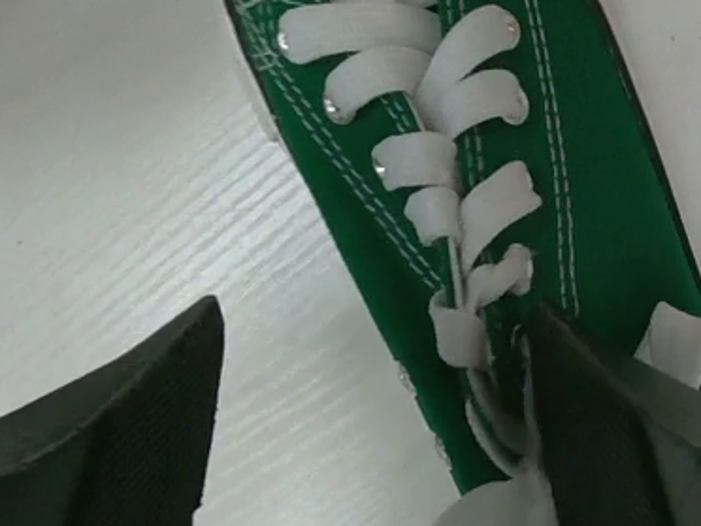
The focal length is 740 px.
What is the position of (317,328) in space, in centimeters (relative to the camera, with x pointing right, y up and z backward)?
(-0.9, -1.8, -20.9)

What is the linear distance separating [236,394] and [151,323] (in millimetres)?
32

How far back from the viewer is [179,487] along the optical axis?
0.108 m

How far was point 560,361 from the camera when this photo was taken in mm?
109

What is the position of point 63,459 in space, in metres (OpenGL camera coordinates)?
(-0.030, -0.020, -0.079)

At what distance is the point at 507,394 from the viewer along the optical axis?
156mm

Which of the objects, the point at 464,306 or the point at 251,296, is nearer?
the point at 464,306

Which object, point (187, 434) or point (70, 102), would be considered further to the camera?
point (70, 102)

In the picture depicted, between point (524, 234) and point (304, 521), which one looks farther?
point (304, 521)

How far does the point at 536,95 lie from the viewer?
160mm

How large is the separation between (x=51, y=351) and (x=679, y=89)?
7.60 inches

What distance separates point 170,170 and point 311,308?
5.8 cm

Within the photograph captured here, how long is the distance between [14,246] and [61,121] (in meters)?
0.040

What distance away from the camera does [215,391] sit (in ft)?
0.423

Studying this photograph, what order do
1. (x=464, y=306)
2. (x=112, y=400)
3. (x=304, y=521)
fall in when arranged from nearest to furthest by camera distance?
(x=112, y=400), (x=464, y=306), (x=304, y=521)

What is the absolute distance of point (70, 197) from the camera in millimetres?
220

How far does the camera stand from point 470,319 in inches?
6.00

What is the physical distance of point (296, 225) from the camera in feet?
0.687

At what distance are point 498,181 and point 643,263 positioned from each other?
1.52 inches

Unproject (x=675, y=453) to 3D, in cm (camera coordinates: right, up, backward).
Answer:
(3.4, -2.0, -7.6)

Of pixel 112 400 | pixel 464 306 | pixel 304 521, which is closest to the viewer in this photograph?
pixel 112 400

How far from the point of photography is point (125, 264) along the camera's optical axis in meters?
0.218

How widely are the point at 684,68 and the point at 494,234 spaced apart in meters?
0.084
